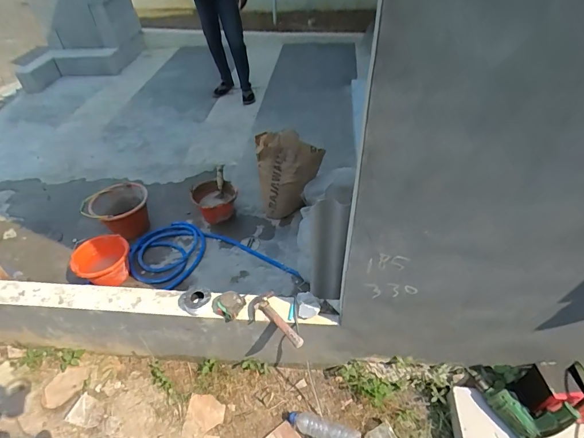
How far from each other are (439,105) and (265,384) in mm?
1096

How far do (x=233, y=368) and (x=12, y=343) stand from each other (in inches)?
32.04

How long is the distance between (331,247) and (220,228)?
101.5cm

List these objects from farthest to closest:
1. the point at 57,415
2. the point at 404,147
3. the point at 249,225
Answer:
the point at 249,225, the point at 57,415, the point at 404,147

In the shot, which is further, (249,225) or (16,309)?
(249,225)

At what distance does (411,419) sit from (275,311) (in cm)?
57.7

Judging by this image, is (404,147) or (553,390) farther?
(553,390)

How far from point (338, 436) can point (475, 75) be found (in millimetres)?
1064

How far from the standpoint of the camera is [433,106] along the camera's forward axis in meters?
0.622

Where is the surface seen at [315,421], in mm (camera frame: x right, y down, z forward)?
(74, 650, 1178)

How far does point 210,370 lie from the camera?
1333 millimetres

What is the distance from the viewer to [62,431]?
1196 millimetres

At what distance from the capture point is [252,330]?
3.885 feet

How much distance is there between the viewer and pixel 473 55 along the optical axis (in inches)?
22.07

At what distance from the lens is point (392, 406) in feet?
4.059

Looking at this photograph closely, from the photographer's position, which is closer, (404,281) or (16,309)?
(404,281)

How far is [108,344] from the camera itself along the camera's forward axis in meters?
1.307

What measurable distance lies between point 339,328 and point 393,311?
18.7cm

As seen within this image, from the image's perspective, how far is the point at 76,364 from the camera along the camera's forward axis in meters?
1.347

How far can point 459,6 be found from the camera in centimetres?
50.7

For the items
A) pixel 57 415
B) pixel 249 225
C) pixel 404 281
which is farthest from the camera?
pixel 249 225

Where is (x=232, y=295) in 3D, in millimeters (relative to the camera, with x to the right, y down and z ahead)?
(-187, 239, 1147)

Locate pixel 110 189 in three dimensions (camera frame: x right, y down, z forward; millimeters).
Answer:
(-900, -146, 1822)
